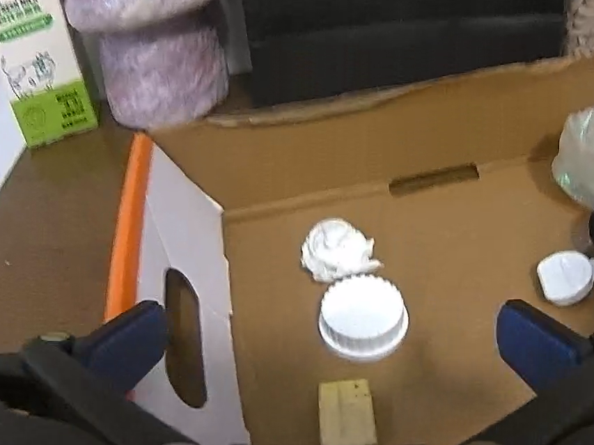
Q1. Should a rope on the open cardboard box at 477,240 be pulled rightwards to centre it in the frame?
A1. No

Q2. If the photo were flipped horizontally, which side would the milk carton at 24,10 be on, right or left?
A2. Right

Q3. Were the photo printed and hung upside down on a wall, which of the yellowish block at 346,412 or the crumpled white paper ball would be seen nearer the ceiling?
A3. The yellowish block

